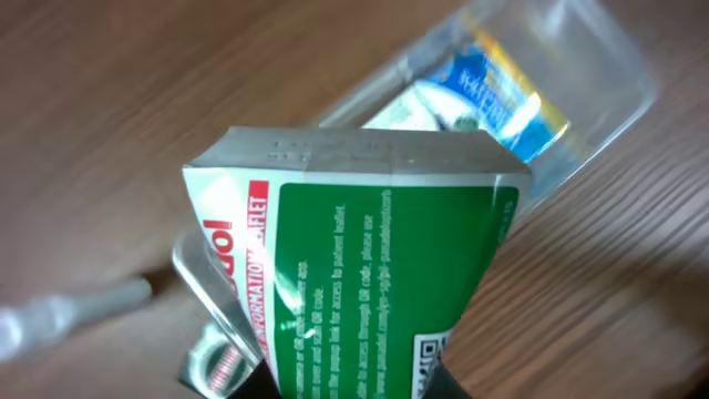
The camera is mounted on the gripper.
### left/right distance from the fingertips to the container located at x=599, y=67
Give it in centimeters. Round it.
23 centimeters to the right

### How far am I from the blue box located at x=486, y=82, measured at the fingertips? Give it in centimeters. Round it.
27 centimeters

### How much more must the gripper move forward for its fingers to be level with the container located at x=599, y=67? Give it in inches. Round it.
11 inches

